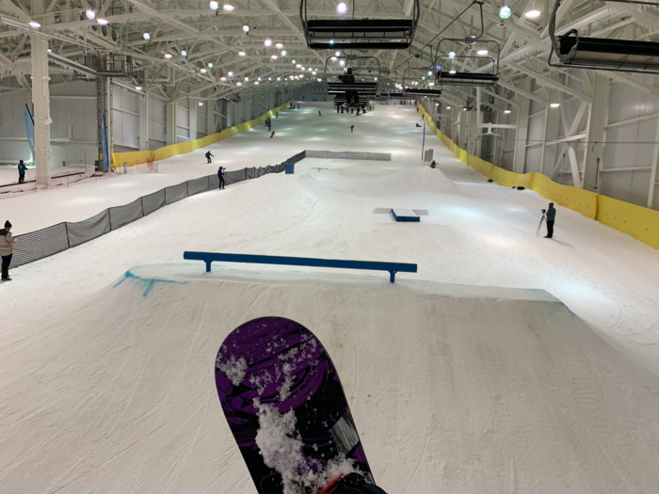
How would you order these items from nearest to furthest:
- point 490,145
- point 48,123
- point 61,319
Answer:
point 61,319, point 48,123, point 490,145

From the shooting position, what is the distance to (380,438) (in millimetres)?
4273

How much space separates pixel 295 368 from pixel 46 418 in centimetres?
272

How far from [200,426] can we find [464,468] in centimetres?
256

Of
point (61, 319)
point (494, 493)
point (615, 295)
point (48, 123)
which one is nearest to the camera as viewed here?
point (494, 493)

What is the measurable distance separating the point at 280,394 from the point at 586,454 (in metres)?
2.91

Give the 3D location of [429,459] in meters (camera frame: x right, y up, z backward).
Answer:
(0.92, -1.96, -4.07)

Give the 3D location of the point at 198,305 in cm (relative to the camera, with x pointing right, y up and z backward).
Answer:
(-176, -78, -594)

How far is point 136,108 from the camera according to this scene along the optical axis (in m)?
35.2

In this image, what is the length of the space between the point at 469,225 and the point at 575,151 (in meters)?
11.7

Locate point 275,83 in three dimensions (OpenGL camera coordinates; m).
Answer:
(-6.86, 20.76, -56.03)

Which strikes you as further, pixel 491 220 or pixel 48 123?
pixel 48 123

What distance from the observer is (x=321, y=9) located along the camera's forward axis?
917 inches

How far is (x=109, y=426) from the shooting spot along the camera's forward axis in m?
4.46

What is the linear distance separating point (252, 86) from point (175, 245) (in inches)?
1709

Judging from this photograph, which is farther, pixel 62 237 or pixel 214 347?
pixel 62 237

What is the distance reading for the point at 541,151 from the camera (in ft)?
89.9

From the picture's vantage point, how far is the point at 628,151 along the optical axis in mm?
17938

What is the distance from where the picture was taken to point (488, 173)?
99.4 ft

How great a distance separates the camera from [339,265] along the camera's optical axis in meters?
6.99

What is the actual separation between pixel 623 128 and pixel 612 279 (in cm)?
1114

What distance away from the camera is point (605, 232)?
1508cm

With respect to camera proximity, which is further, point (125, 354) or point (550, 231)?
point (550, 231)
